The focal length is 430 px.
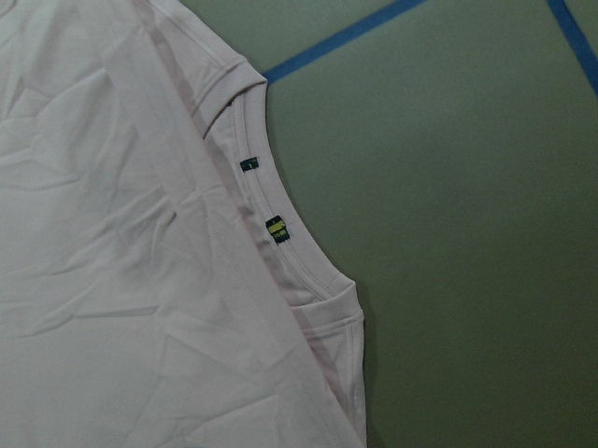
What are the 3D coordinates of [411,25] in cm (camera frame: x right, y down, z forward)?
(7.3, -12.9, 28.3)

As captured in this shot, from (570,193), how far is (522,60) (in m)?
0.088

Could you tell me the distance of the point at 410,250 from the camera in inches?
11.10

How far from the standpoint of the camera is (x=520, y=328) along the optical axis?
26.8 cm

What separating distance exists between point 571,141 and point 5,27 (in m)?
0.428

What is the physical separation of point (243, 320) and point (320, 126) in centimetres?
14.4

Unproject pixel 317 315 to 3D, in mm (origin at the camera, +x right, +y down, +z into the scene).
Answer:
(12, 63, 292)

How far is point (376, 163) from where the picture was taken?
11.30 inches

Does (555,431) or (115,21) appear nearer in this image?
(555,431)

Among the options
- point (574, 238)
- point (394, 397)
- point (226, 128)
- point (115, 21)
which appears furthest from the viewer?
point (115, 21)

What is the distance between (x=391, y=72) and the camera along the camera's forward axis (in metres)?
0.285

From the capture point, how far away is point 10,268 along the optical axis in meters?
0.342

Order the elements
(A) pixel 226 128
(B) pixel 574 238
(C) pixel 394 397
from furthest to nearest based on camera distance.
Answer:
(A) pixel 226 128
(C) pixel 394 397
(B) pixel 574 238

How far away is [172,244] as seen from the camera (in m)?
0.313

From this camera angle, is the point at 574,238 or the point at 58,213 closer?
the point at 574,238

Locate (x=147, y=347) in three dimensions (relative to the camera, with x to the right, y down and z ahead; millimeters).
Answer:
(-112, 92, 317)

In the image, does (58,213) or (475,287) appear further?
(58,213)

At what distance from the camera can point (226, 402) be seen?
0.998 ft

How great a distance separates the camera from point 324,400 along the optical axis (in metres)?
0.289

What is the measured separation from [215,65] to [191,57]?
0.068ft

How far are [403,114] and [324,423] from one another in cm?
21.2

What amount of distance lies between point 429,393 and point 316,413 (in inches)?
2.97

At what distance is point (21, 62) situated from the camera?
0.345 metres
